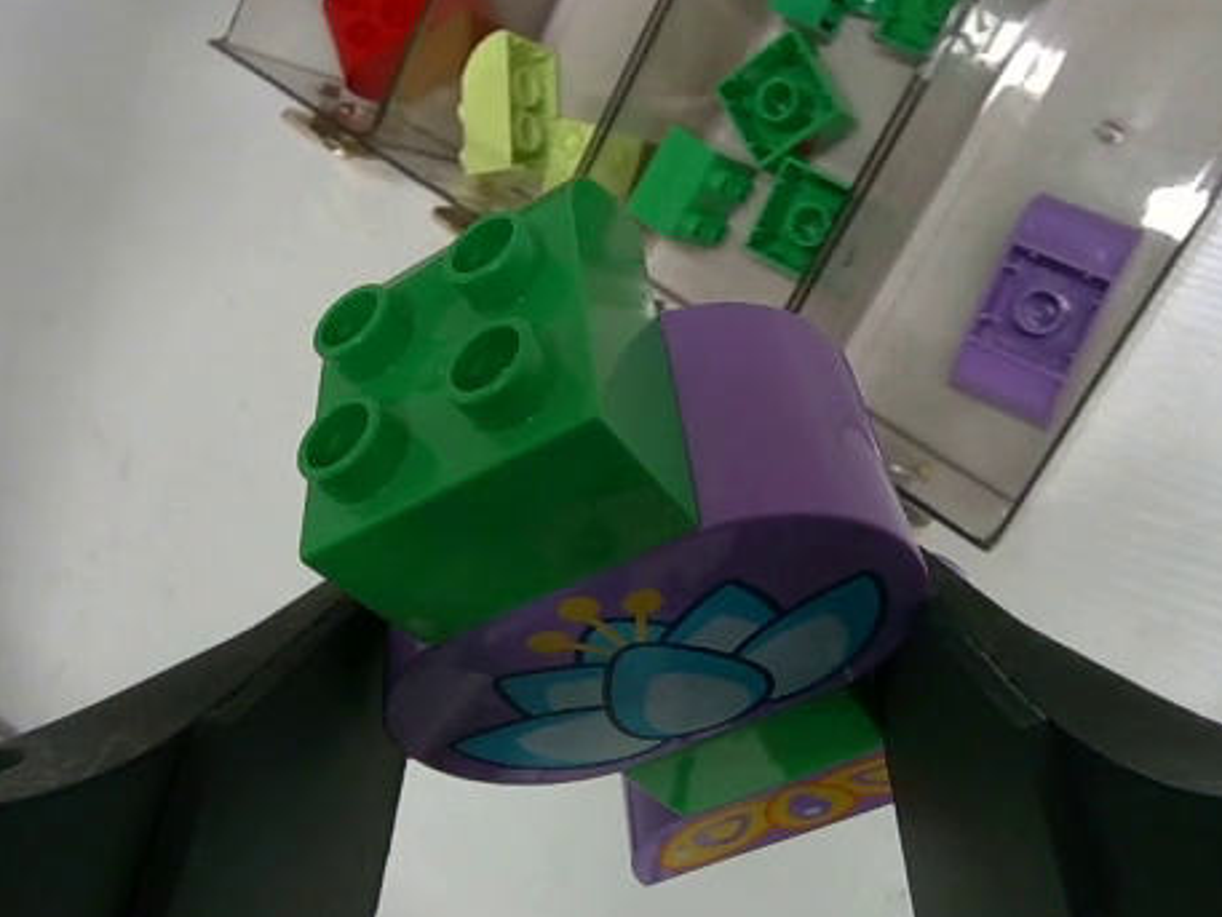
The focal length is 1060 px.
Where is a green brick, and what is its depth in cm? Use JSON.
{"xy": [496, 455], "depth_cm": 9.2}
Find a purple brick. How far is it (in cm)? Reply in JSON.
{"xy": [1065, 257], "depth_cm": 29.0}
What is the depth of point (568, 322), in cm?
9.9
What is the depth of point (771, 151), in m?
0.332
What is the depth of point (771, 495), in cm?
10.5
